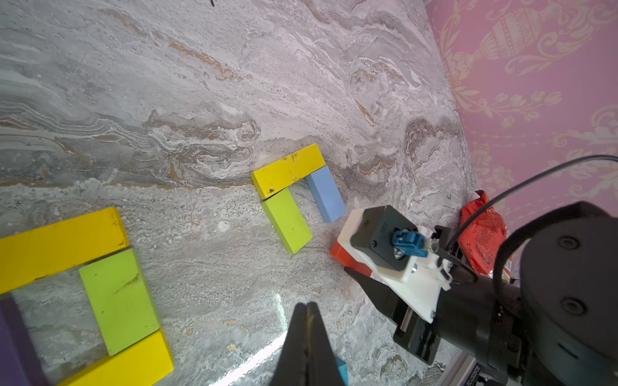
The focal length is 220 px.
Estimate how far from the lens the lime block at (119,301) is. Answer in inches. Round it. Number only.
6

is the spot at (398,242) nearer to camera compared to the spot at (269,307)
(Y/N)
Y

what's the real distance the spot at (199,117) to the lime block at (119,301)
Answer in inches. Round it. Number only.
6

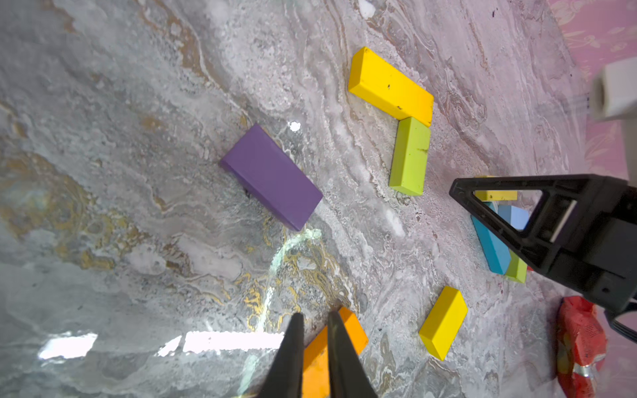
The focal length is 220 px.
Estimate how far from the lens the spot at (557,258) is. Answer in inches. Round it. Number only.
6

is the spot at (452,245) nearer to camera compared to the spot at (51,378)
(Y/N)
N

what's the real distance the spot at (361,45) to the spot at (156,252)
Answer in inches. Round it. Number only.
8

